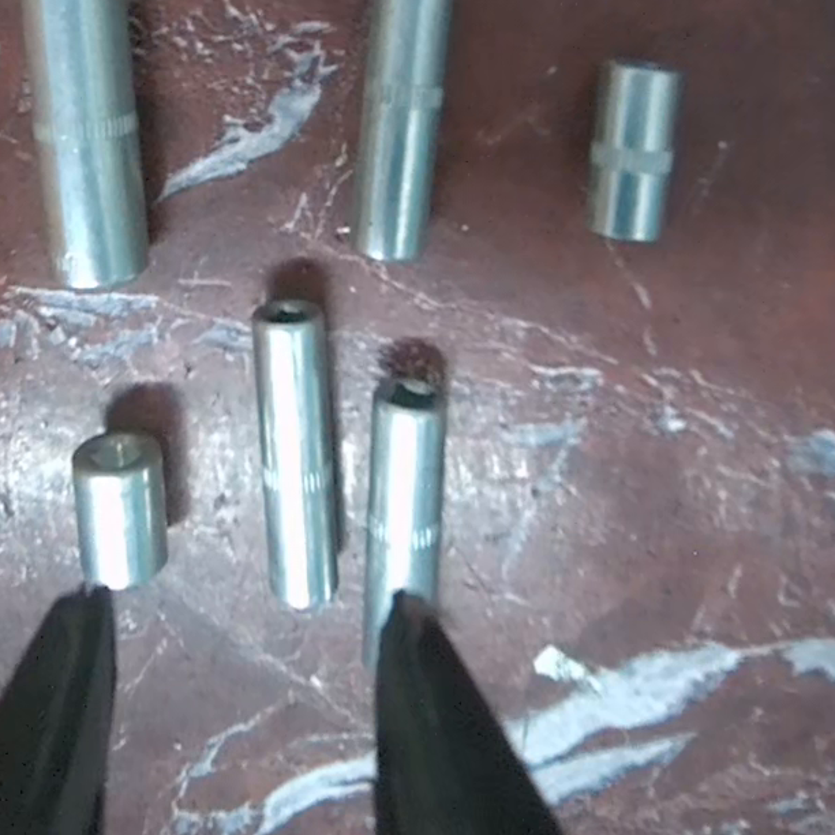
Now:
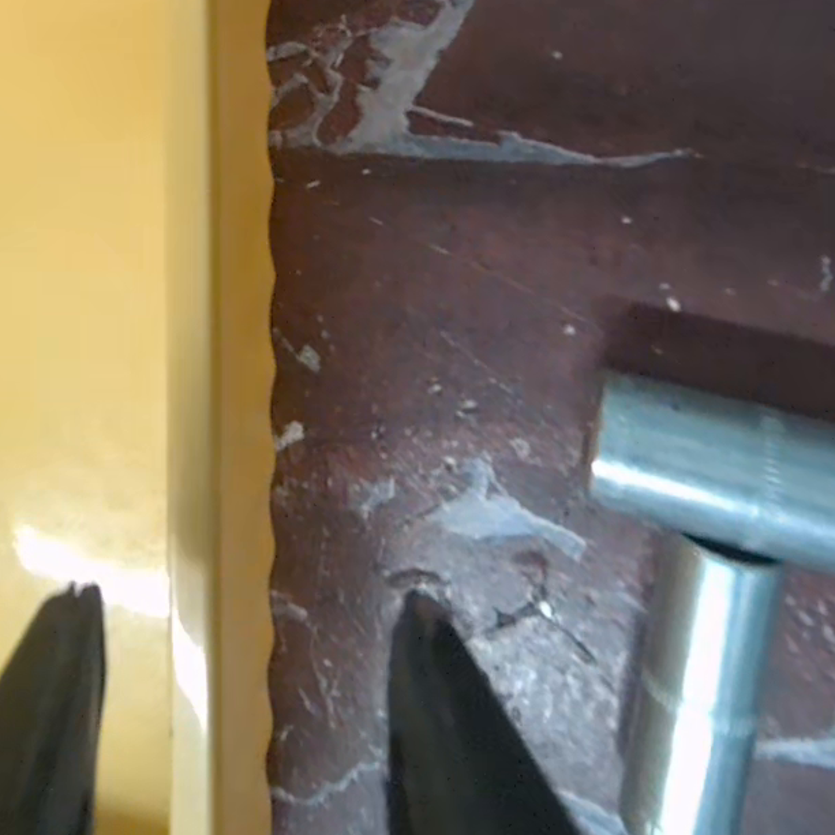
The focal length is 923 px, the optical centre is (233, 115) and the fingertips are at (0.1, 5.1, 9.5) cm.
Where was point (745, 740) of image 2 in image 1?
[117, 144]
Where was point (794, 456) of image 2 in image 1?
out of view
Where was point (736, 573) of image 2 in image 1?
out of view
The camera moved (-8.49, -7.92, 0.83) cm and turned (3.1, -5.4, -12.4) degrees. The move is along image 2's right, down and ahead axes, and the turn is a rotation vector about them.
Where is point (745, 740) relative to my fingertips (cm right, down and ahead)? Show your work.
Same point in image 1: (117, 144)
Lens distortion: small
Corrected for the turn = (117, 144) rotated by (-3.1, 5.4, 12.4) degrees = (195, 177)
Shift in y = 177 - 740 = -563 px
Pixels from centre = 177 - 115 = 62 px
Depth = (focal length * move down - pixels from centre * move ahead) / shift = (923 * (-7.92) - 62 * 0.83) / (-563) = (-7310.16 - 51.46) / (-563) = -7361.62 / (-563) = 13.1 cm
Right of the camera ~ 7.3 cm
Down from the camera ~ 8.3 cm
From the fingertips = (right, down, depth) - fingertips = (7.3, 8.3, 13.1) - (0.1, 5.1, 9.5) = (7.2, 3.2, 3.6) cm
Would closing now pinch that exact spot? no
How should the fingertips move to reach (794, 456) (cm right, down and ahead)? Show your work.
Same point in image 1: out of view, so can't triangulate
Estimated depth ~ 13.3 cm
Right of the camera ~ 8.1 cm
Down from the camera ~ 4.6 cm
From the fingertips = (right, down, depth) - fingertips = (8.1, 4.6, 13.3) - (0.1, 5.1, 9.5) = (8.0, -0.5, 3.8) cm
Would closing now pinch that exact spot? no
